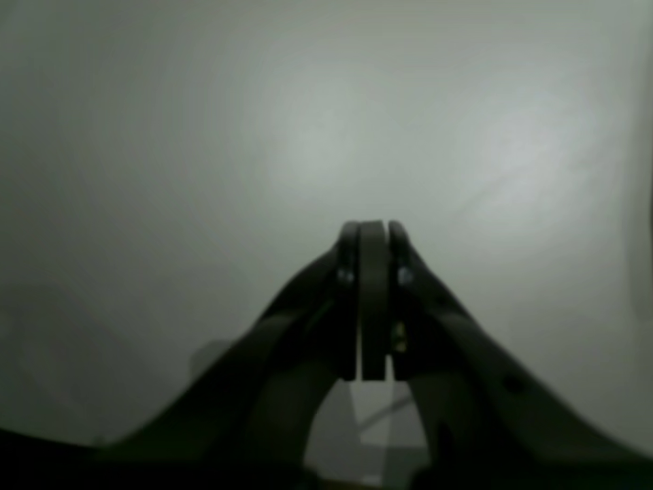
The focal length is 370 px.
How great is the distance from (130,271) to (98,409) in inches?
3.15

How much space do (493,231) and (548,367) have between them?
0.066 meters

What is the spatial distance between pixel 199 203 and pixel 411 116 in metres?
0.121

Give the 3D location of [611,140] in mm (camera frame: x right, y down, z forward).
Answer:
(129, -47, 153)

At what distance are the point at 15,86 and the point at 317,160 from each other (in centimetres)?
18.9

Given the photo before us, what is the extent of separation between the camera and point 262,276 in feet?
0.650

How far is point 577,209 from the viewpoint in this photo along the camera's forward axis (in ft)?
0.512

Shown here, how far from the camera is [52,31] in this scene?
233 millimetres

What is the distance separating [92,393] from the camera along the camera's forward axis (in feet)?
0.725

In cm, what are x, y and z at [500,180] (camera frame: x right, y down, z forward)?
(8.2, -3.1, 16.6)

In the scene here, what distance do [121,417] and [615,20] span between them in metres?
0.322

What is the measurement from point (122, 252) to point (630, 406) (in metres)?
0.264

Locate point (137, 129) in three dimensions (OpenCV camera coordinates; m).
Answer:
(-0.104, -0.064, 0.218)

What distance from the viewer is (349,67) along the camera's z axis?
18.9 centimetres

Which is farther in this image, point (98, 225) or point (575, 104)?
point (98, 225)

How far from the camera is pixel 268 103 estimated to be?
0.201m

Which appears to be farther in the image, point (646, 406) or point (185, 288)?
point (185, 288)

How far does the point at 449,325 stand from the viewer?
0.072 metres

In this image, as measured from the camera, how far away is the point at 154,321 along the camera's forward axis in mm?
214

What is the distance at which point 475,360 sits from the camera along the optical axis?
0.063 meters

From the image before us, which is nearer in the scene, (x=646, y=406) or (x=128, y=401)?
(x=646, y=406)
